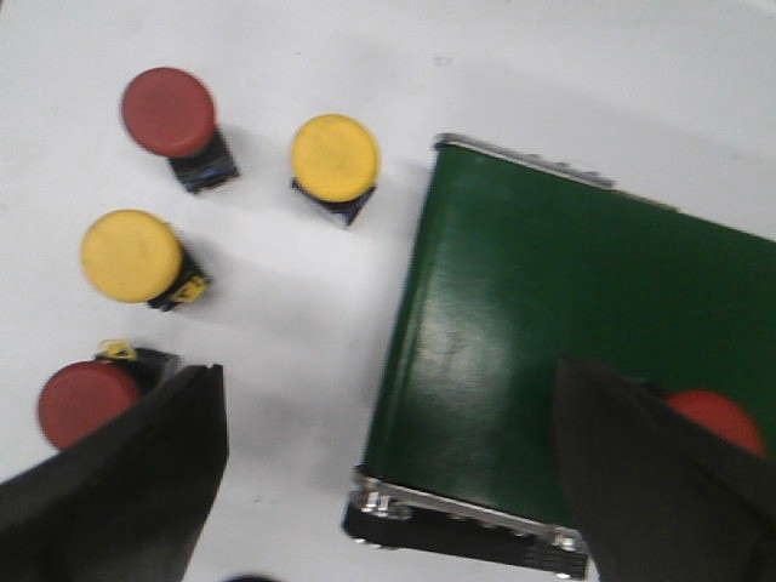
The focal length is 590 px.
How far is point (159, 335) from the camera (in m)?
0.310
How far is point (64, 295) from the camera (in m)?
0.307
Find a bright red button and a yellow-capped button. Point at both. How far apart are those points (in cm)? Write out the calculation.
Bright red button: at (705, 406), depth ≈ 20.5 cm
Yellow-capped button: at (335, 154), depth ≈ 25.2 cm
Offset in the image plane ≈ 16.2 cm
Depth offset = 25.2 − 20.5 = 4.7 cm
Total distance = √(offset in the image plane² + depth offset²) = √(16.2² + 4.7²) = 16.9 cm
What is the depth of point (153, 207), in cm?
31.6
